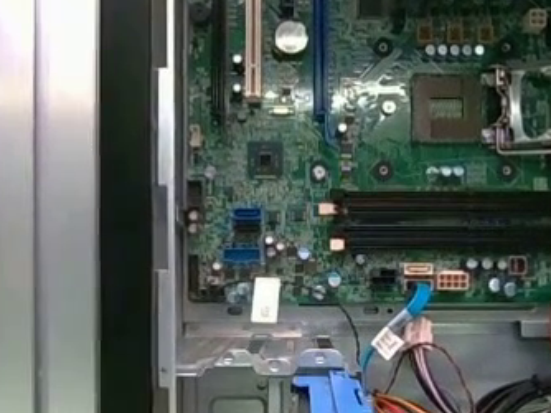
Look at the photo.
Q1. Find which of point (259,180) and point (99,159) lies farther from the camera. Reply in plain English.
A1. That would be point (259,180).

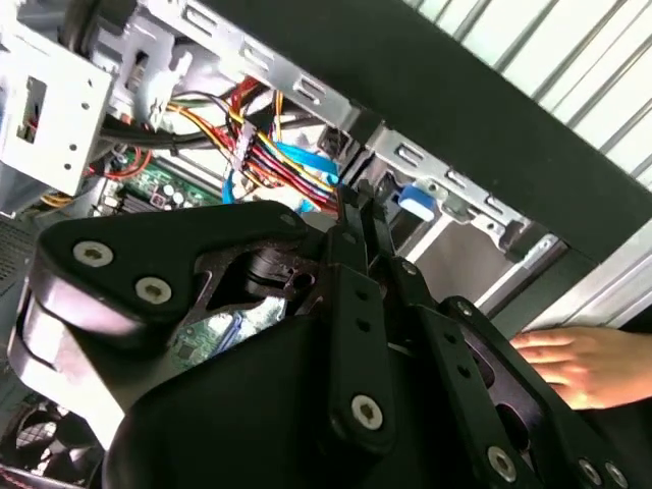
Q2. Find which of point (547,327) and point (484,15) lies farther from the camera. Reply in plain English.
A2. That would be point (547,327).

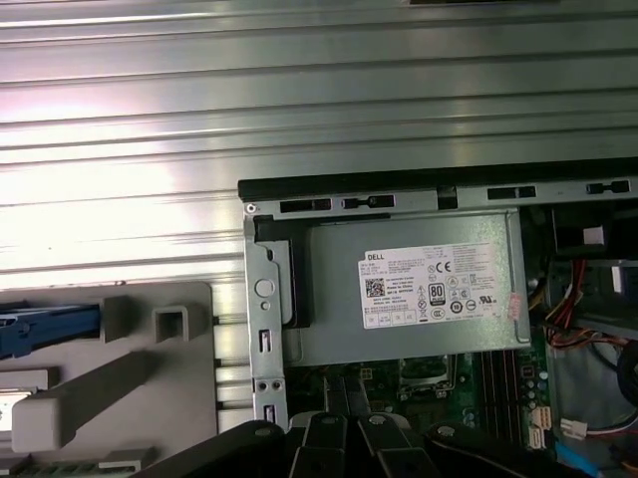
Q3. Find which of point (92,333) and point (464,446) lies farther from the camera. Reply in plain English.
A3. That would be point (92,333).

